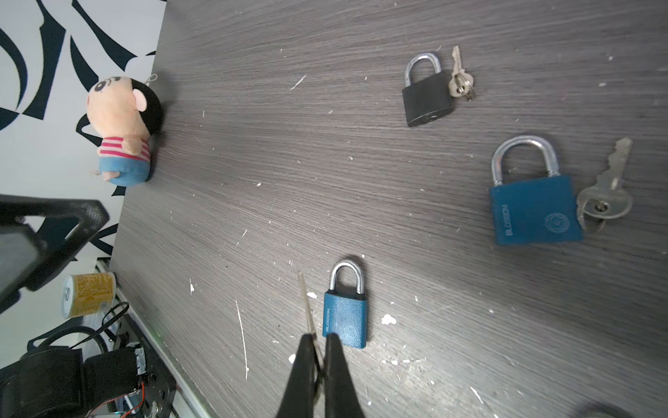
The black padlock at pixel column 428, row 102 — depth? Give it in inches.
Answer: 6.9 in
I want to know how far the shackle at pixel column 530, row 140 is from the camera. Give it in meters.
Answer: 0.142 m
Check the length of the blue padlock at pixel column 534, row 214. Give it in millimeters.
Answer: 61 mm
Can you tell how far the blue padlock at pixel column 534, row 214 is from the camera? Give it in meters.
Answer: 0.132 m
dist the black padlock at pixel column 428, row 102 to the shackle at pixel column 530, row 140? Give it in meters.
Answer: 0.067 m
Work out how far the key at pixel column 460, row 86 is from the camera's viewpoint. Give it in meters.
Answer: 0.170 m
